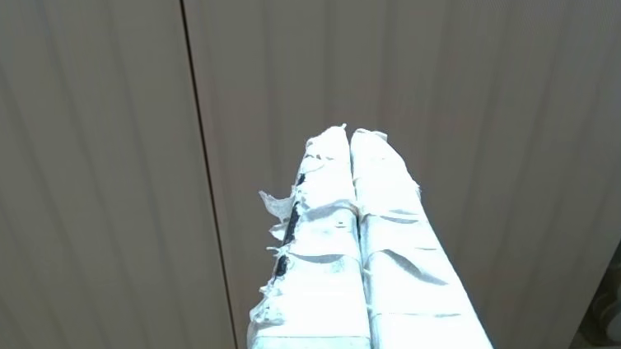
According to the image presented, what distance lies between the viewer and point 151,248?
51.4 cm

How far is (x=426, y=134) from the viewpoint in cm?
46.0

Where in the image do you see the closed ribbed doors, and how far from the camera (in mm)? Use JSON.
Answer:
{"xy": [436, 43], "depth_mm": 410}

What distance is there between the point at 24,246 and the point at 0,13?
0.23 m

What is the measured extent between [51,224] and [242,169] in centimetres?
18.7

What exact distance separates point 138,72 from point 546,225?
16.24 inches

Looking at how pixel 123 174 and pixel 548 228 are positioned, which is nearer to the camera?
pixel 123 174

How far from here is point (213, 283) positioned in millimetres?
551

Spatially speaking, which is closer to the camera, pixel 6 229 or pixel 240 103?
pixel 240 103

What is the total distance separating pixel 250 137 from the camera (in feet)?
1.46

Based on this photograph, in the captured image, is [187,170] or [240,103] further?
[187,170]

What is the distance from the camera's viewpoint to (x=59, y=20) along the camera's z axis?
373 mm

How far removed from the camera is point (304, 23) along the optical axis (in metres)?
0.39

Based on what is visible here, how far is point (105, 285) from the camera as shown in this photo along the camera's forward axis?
541 millimetres

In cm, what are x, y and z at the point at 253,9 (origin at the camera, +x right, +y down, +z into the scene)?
(-4.1, -11.7, 38.0)

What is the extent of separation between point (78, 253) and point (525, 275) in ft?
1.53

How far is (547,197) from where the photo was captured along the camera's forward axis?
1.695ft

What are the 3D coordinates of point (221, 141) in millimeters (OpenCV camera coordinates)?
(-74, -27, 446)
